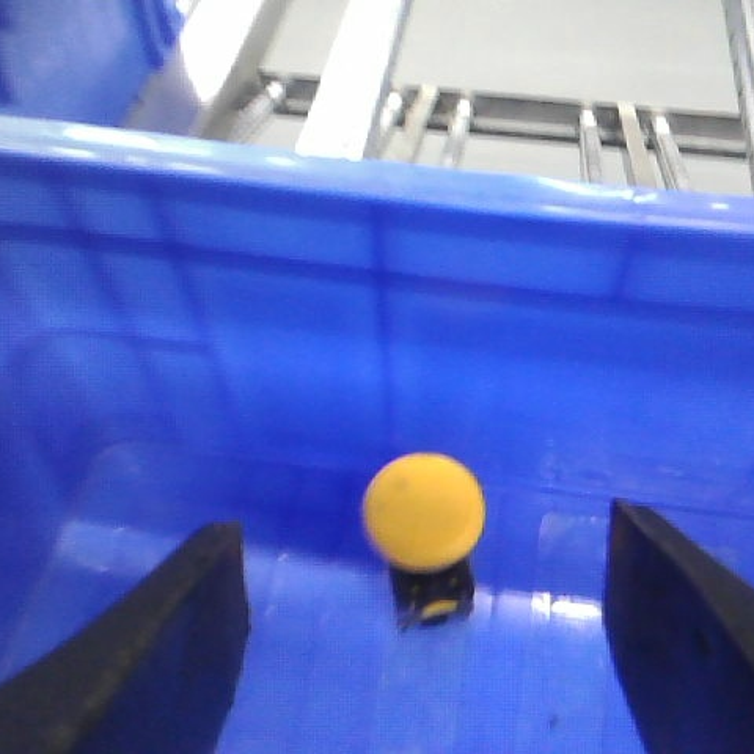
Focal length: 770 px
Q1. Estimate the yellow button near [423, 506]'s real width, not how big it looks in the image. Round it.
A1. 4cm

